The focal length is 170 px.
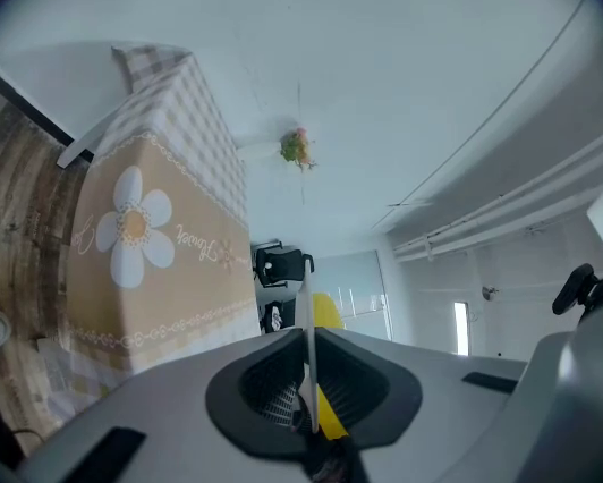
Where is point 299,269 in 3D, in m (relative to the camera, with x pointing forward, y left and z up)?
(2.742, 0.028, -0.451)

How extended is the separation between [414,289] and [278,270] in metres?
2.54

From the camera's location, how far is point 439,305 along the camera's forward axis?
2.65m

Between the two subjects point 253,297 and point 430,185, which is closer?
point 253,297

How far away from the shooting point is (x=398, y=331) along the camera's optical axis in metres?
2.66

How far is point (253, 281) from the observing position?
73.3 centimetres

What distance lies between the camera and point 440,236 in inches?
71.19

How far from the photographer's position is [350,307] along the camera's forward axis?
110.02 inches

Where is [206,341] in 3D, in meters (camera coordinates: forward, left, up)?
(0.310, 0.206, -0.215)

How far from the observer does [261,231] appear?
2029 millimetres

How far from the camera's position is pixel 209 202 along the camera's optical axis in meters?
0.44

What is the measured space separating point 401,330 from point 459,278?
1383 mm

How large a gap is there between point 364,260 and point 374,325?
1208mm

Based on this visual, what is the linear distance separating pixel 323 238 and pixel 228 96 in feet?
7.98

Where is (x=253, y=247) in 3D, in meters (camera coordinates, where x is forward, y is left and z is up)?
(2.611, 0.750, -0.095)

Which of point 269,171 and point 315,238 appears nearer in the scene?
point 269,171

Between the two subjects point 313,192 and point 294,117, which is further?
point 313,192

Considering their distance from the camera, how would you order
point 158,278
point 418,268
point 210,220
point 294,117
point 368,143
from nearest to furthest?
point 158,278 → point 210,220 → point 294,117 → point 368,143 → point 418,268

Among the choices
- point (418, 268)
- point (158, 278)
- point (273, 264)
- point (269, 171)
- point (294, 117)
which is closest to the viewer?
point (158, 278)

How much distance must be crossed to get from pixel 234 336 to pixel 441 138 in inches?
56.02

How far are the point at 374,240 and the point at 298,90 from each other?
2914mm

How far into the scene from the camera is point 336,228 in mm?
2326

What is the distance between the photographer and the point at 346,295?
112.07 inches
